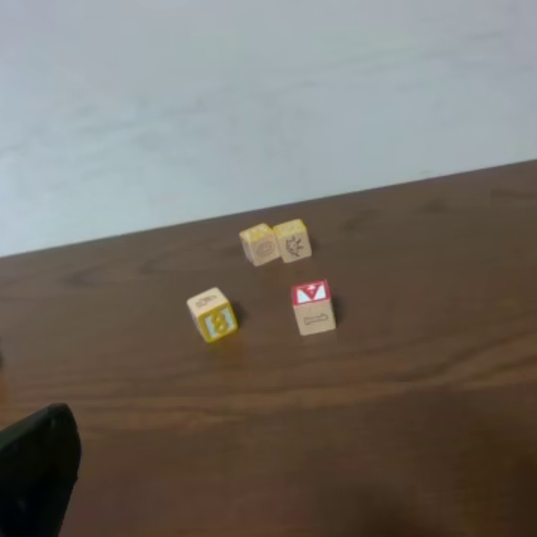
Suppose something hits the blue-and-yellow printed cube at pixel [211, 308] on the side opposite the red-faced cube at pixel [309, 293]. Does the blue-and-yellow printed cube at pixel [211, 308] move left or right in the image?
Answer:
Right
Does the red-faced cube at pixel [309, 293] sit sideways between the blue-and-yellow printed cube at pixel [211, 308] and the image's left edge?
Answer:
No
